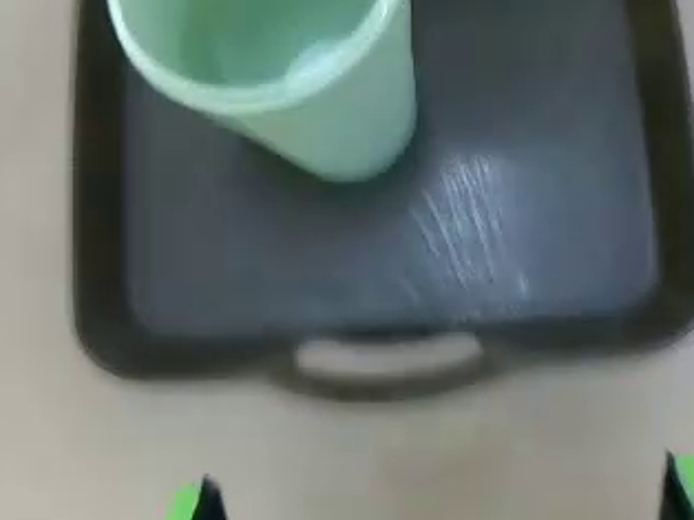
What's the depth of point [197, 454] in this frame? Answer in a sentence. The depth of point [197, 454] is 37.2 cm.
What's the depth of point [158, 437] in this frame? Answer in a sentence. The depth of point [158, 437] is 37.6 cm.
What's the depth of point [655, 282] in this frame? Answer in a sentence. The depth of point [655, 282] is 34.0 cm.
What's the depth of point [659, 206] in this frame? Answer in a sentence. The depth of point [659, 206] is 34.0 cm.
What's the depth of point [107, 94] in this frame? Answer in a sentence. The depth of point [107, 94] is 38.1 cm.
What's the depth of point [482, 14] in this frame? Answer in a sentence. The depth of point [482, 14] is 36.5 cm.
